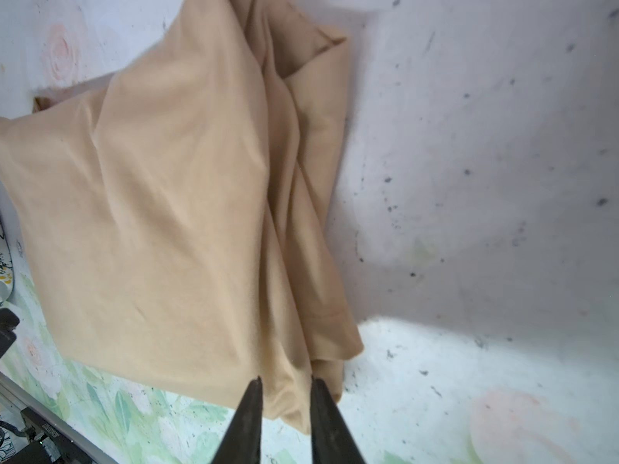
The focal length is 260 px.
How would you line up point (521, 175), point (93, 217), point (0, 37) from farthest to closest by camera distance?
point (0, 37)
point (93, 217)
point (521, 175)

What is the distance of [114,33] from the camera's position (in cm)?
13.8

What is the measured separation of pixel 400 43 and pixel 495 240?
0.228 feet

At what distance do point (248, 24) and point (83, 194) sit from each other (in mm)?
117

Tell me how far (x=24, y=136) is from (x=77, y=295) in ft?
0.30

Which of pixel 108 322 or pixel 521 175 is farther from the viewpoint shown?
pixel 108 322

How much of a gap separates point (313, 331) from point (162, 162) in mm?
92

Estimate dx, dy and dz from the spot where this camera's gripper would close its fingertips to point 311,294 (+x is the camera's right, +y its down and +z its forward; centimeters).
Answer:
(1.0, -3.0, 1.8)

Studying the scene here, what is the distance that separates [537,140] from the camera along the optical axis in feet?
0.28

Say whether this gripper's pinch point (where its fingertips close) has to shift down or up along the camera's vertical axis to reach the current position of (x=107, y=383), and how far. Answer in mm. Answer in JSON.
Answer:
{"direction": "down", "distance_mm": 90}

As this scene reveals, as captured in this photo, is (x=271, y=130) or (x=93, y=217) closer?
(x=271, y=130)

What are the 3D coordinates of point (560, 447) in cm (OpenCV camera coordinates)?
(9.1, 7.4, 10.0)

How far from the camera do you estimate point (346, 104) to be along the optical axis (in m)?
0.10

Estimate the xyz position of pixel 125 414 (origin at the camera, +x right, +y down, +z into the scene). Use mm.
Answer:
(-188, 174, 240)

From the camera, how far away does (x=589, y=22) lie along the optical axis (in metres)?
0.08

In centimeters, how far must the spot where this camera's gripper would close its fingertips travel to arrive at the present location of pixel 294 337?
1.9

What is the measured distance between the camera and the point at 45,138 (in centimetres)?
13.3

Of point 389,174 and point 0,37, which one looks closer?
point 389,174

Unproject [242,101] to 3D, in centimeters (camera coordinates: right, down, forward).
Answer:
(-2.2, -4.0, 8.5)

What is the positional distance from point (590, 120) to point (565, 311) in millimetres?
54

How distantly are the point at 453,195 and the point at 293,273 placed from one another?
0.06 m

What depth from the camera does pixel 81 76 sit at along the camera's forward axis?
0.16 meters

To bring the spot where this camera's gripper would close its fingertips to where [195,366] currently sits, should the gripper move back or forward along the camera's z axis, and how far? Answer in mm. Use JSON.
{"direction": "forward", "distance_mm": 28}

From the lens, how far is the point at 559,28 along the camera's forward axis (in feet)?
0.26

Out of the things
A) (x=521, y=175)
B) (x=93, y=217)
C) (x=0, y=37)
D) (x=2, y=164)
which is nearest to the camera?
(x=521, y=175)

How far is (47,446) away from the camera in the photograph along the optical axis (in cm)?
33.1

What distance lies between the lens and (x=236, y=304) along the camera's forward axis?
10.3cm
